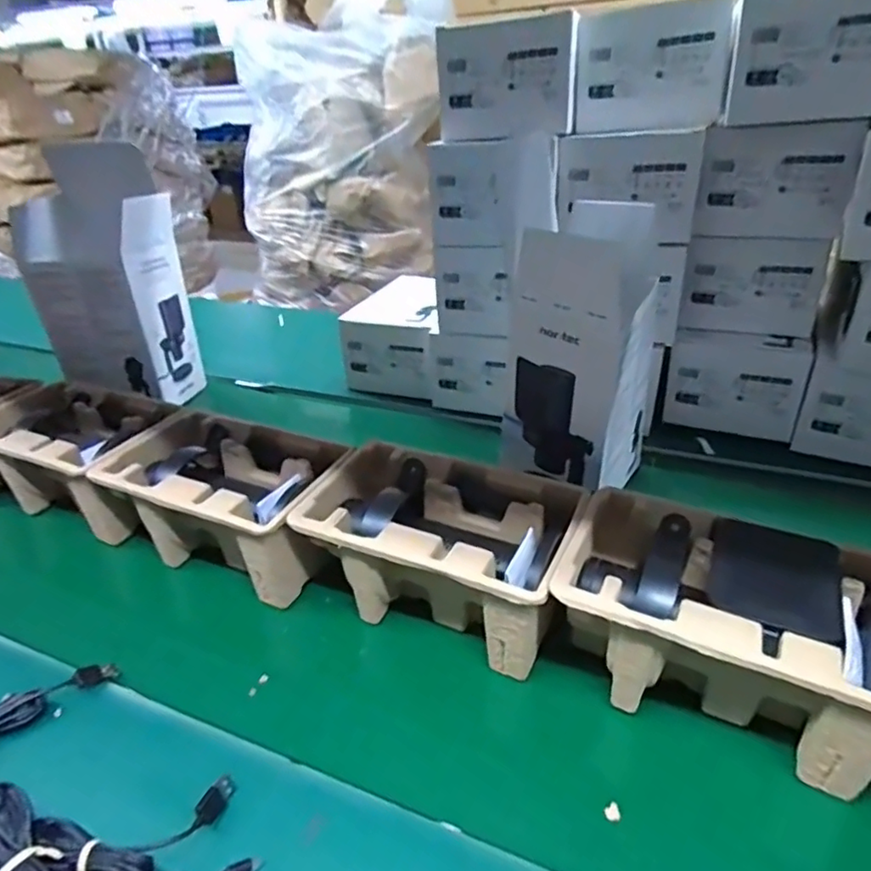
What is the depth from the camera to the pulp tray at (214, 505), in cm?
59.4
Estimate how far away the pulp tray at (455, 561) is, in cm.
52.0
